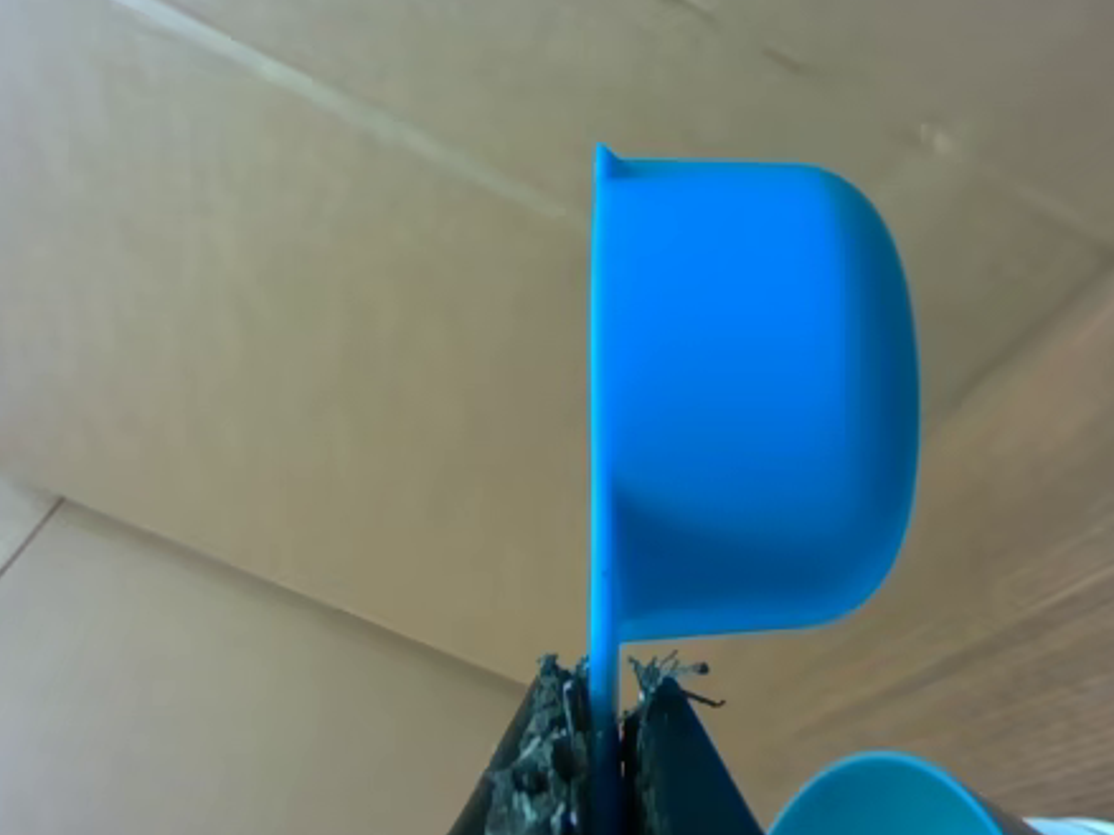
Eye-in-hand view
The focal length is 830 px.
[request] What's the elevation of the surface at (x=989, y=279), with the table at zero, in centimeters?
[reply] 4.0 centimeters
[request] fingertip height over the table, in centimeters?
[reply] 23.3 centimeters
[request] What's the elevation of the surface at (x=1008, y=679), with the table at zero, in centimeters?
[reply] 0.0 centimeters
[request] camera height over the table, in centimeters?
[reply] 26.5 centimeters
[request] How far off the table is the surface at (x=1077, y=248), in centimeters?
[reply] 1.9 centimeters
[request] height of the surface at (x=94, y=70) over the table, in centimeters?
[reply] 51.5 centimeters
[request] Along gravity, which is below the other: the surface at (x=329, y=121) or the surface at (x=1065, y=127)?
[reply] The surface at (x=1065, y=127)
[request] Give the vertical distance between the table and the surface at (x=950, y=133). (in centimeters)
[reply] 10.7 centimeters
